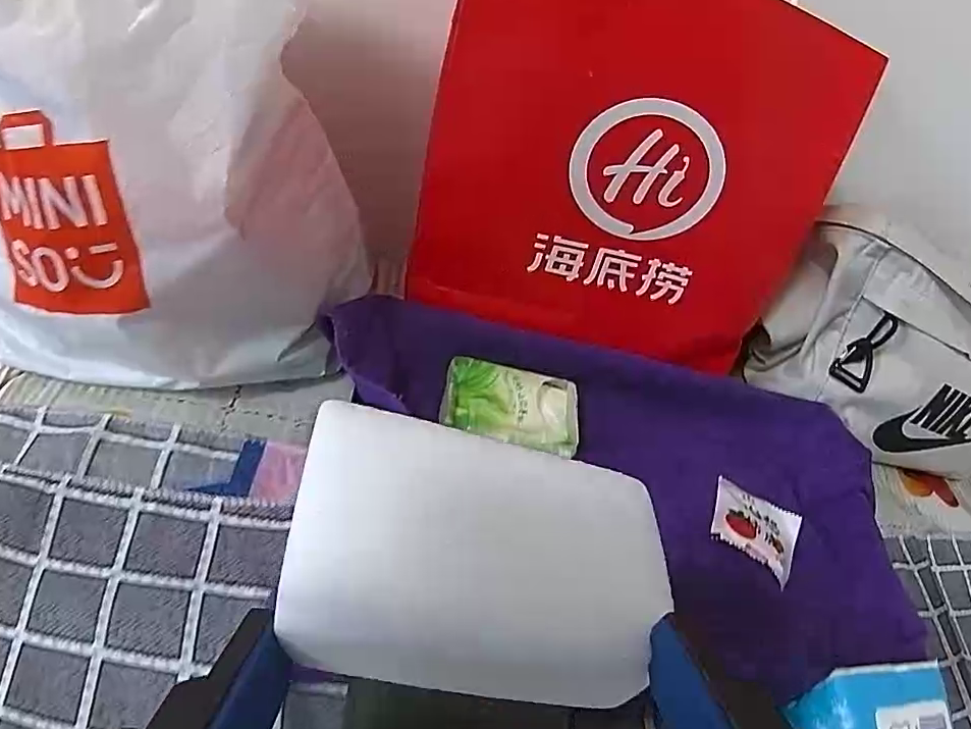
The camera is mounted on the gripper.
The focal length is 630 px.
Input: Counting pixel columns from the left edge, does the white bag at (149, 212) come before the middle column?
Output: Yes.
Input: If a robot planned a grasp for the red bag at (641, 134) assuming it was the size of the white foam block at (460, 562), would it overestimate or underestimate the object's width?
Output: Underestimate.
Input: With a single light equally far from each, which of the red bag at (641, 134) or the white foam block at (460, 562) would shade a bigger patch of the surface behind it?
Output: The red bag.
